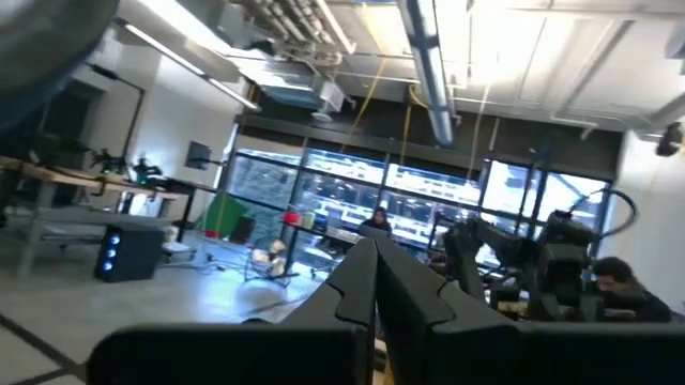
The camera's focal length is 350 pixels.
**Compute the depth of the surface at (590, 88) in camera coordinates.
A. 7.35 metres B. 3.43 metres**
B.

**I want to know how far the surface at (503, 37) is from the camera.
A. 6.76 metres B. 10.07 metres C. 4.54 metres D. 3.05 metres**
D.

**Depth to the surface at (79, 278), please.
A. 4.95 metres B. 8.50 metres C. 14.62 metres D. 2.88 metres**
D.

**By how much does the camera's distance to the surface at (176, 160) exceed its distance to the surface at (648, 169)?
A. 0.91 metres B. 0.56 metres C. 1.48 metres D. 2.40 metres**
A.

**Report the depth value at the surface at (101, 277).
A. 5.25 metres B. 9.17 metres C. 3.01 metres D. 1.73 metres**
C.

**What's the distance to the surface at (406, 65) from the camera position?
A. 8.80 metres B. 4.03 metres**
B.

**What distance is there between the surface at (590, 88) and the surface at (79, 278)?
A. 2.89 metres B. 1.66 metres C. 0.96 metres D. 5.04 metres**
D.

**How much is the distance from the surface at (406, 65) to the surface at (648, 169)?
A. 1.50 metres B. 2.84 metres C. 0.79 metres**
B.

